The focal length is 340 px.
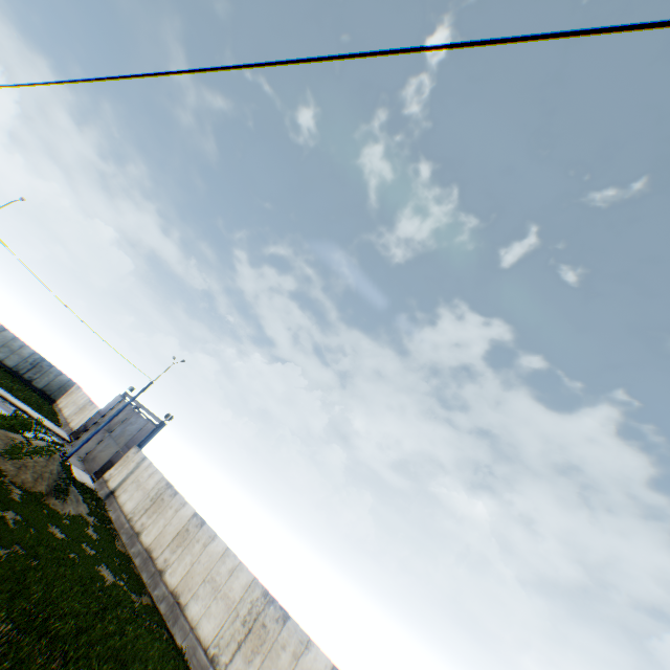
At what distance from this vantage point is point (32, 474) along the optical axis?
665 inches

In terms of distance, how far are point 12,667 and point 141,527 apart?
13.2m

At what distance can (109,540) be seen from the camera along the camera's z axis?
18.3 m

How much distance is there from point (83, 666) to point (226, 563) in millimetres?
7192

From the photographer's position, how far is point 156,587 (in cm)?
1644

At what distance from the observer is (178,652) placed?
1370 centimetres

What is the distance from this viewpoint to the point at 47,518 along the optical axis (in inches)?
599

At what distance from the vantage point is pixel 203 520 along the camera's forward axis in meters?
18.3

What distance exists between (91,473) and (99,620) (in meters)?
19.5

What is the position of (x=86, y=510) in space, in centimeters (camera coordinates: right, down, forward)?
(-1459, 1029, 1966)

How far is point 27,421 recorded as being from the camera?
733 inches

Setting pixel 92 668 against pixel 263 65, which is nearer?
pixel 263 65

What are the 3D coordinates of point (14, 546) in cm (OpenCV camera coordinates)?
(-1129, 746, 1179)

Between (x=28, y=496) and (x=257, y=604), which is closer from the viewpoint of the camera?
(x=257, y=604)

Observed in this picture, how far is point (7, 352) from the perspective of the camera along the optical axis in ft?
123

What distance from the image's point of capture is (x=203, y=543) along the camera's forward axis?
17.2m

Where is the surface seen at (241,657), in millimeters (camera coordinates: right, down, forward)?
(-3581, 12345, 12805)

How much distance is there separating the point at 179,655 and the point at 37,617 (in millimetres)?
6169

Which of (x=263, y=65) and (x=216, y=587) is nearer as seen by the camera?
(x=263, y=65)

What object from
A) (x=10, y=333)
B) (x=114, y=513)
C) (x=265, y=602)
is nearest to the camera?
(x=265, y=602)

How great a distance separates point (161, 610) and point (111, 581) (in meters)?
2.71

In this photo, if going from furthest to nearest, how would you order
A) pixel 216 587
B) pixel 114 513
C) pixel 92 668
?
pixel 114 513 > pixel 216 587 > pixel 92 668

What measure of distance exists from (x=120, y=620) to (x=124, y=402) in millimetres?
25159
